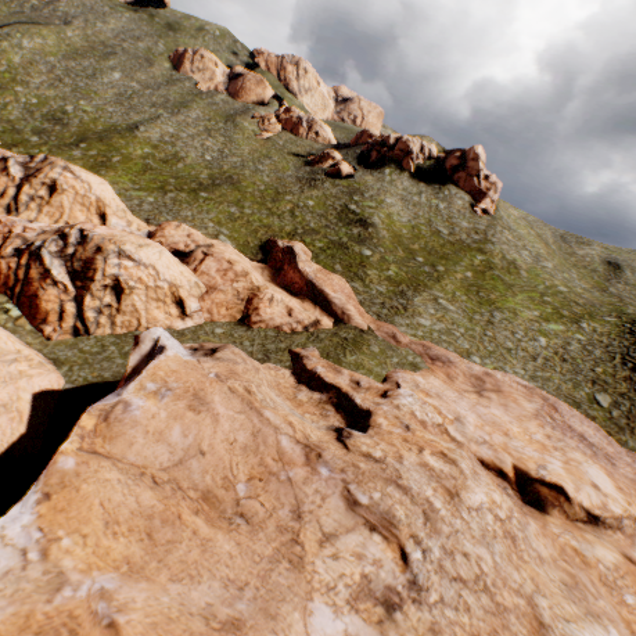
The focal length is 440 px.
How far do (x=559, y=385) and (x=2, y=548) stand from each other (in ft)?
127

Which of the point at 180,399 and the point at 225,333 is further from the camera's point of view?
the point at 225,333

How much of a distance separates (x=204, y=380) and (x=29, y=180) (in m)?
33.2

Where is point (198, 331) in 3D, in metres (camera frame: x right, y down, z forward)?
(-9.65, 1.02, 35.39)

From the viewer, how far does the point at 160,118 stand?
74555 millimetres

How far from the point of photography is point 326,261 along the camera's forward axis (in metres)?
49.3

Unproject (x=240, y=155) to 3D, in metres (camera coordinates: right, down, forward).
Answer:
(-13.19, -27.49, 73.15)

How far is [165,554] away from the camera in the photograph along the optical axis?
1423cm

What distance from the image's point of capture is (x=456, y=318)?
1705 inches

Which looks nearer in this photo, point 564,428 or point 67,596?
point 67,596

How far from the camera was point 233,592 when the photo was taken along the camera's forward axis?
1352 cm

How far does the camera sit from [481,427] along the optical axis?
28255 mm

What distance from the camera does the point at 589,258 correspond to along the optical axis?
2923 inches

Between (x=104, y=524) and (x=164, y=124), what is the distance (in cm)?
7395

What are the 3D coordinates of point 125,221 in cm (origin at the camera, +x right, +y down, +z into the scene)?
(-1989, -1009, 4452)

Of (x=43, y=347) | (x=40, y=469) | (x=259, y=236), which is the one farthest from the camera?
(x=259, y=236)

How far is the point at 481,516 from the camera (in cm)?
1884

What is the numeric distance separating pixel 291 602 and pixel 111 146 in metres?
66.8

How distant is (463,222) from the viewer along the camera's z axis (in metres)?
64.6

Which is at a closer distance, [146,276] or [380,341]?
[146,276]

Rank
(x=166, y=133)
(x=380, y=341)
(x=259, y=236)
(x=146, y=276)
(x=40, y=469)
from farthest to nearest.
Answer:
(x=166, y=133)
(x=259, y=236)
(x=380, y=341)
(x=146, y=276)
(x=40, y=469)

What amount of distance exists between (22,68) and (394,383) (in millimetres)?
84011

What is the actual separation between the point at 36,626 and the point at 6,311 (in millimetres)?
26752
